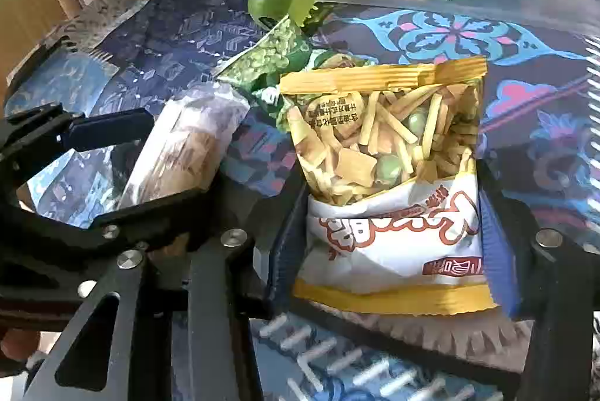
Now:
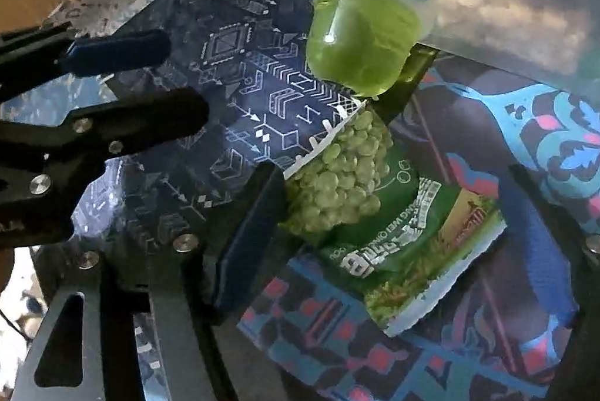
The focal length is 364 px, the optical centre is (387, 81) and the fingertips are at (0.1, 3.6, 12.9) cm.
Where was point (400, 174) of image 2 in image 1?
[303, 46]
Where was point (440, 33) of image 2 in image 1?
out of view
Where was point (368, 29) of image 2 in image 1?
out of view
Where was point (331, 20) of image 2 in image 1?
out of view
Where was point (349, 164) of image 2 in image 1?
[273, 44]
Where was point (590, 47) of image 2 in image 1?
out of view
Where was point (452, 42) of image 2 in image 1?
out of view
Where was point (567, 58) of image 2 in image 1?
out of view
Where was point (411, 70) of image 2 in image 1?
[318, 16]
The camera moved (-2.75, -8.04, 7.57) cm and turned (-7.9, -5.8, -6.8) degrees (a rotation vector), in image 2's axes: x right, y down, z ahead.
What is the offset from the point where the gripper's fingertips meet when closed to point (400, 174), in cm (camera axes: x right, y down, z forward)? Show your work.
In image 1: (303, 46)
Lens distortion: small
Without the rotation = (303, 46) rotated by (7.9, 5.8, 6.8) degrees = (347, -12)
Disparity in y = -12 - 174 = -186 px
Pixels from centre = -12 - 81 = -93 px
Depth = (focal length * move down - pixels from centre * move ahead) / disparity = (364 * (-8.04) - (-93) * 7.57) / (-186) = (-2926.56 - (-704.01)) / (-186) = -2222.55 / (-186) = 11.9 cm
Right of the camera = (x - centre x) * depth / focal length = (400 - 387) * 11.9 / 364 = 0.4 cm
Down from the camera = (y - centre y) * depth / focal length = (174 - 81) * 11.9 / 364 = 3.0 cm
From the fingertips = (right, down, depth) - fingertips = (0.4, 3.0, 11.9) - (0.1, 3.6, 12.9) = (0.3, -0.6, -1.0) cm
Between the fingers? yes
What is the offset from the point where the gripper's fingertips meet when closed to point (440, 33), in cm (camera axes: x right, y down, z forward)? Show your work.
In image 1: out of view, so can't triangulate
Depth ≈ 17.0 cm
Right of the camera = (x - centre x) * depth / focal length = (440 - 387) * 17.0 / 364 = 2.5 cm
Down from the camera = (y - centre y) * depth / focal length = (33 - 81) * 17.0 / 364 = -2.2 cm
From the fingertips = (right, down, depth) - fingertips = (2.5, -2.2, 17.0) - (0.1, 3.6, 12.9) = (2.4, -5.8, 4.1) cm
Between the fingers? no
